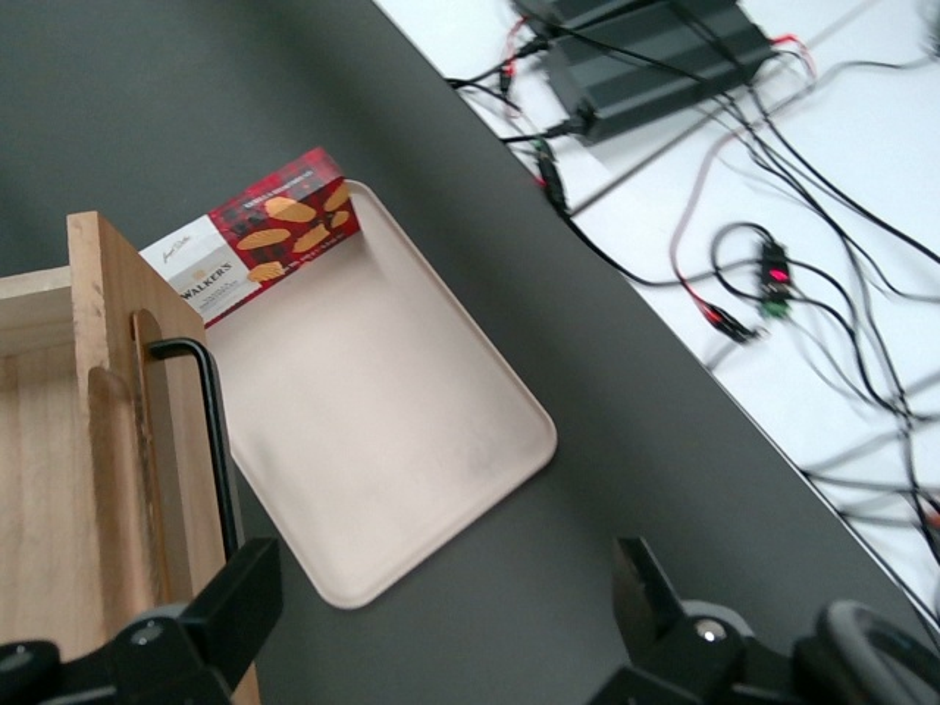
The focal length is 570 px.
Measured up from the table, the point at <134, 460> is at 31 cm.
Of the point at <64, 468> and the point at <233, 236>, the point at <233, 236> is lower.
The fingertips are 40 cm off the table.
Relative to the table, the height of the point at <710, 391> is 0 cm.
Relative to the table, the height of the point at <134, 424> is 31 cm.
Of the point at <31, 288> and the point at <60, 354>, the point at <31, 288> is higher.
